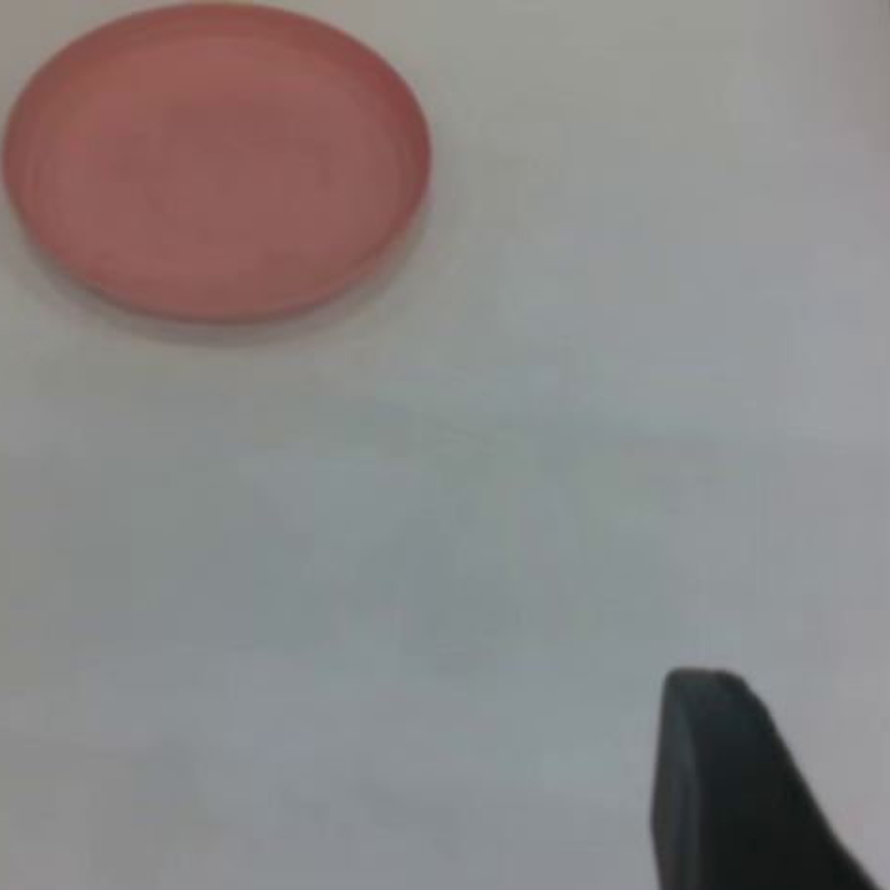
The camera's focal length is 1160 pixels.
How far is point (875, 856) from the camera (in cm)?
42.3
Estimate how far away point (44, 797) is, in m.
0.418
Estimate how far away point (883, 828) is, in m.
0.429
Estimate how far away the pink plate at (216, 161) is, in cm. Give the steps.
Real size ≈ 20.3 cm
Opposite edges: (4, 162), (429, 162)
Size in pixels = 429 - 4 = 425 px
Distance from the camera = focal length * real size / size in pixels = 1160 * 20.3 / 425 = 55.4 cm
